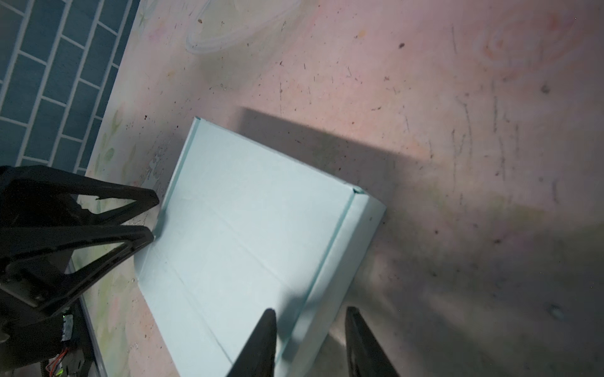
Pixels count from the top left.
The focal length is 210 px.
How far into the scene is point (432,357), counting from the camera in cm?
10.0
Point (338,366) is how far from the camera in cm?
12.2
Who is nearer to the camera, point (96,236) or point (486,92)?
point (486,92)
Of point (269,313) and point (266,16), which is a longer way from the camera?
point (266,16)
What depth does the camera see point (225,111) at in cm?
22.6
